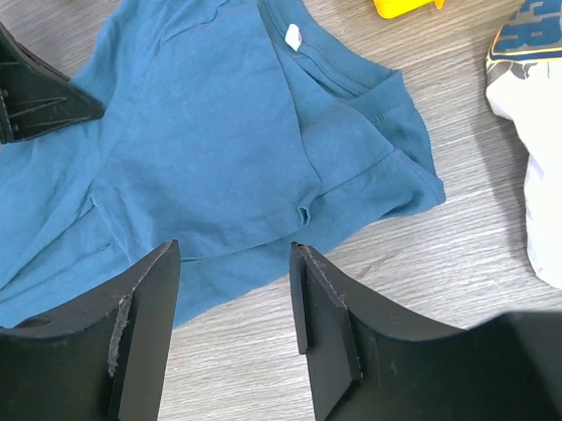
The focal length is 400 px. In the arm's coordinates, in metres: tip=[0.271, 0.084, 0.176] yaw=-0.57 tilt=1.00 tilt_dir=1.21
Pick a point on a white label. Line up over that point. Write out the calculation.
White label: at (293, 37)
Where the gripper would land: (302, 250)
Gap right in the picture ~ -0.004 m
Gap up in the picture ~ 0.168 m
Picture right, in the arm's axes = (cos(yaw), sin(yaw)) = (cos(-0.57), sin(-0.57)) = (0.842, -0.540)
Picture up, in the arm's axes = (-sin(yaw), cos(yaw)) = (0.540, 0.842)
Move = gap right * picture right + gap up * picture up = -0.004 * (0.842, -0.540) + 0.168 * (0.540, 0.842) = (0.087, 0.144) m
Goal = tip + move = (0.271, 0.084) + (0.087, 0.144) = (0.358, 0.228) m
Length of the move = sqrt(0.087**2 + 0.144**2) = 0.168 m
Lined up before moving (within 0.02 m)? 0.168 >= 0.02, so no
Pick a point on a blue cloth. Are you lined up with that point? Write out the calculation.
Blue cloth: at (238, 145)
Where the gripper would land: (302, 250)
Gap right in the picture ~ -0.050 m
Gap up in the picture ~ 0.084 m
Picture right, in the arm's axes = (cos(yaw), sin(yaw)) = (cos(-0.57), sin(-0.57)) = (0.842, -0.540)
Picture up, in the arm's axes = (-sin(yaw), cos(yaw)) = (0.540, 0.842)
Move = gap right * picture right + gap up * picture up = -0.050 * (0.842, -0.540) + 0.084 * (0.540, 0.842) = (0.003, 0.098) m
Goal = tip + move = (0.271, 0.084) + (0.003, 0.098) = (0.274, 0.182) m
Length of the move = sqrt(0.003**2 + 0.098**2) = 0.098 m
Lined up (within 0.02 m)? 0.098 >= 0.02, so no
